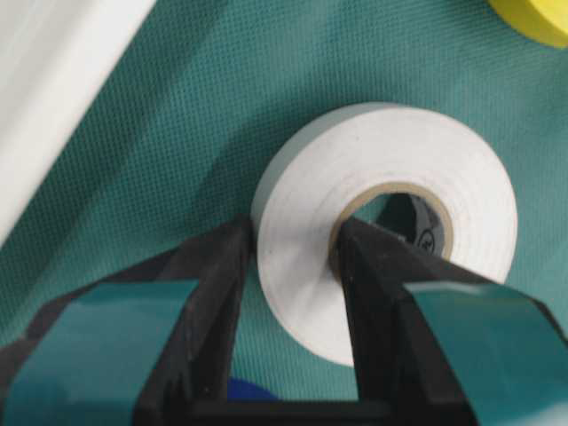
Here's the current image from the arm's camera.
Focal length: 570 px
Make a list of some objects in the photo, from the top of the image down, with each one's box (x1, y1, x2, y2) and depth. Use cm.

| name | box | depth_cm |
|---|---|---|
| white plastic object | [0, 0, 155, 246] | 10.4 |
| blue round object | [227, 378, 277, 400] | 17.7 |

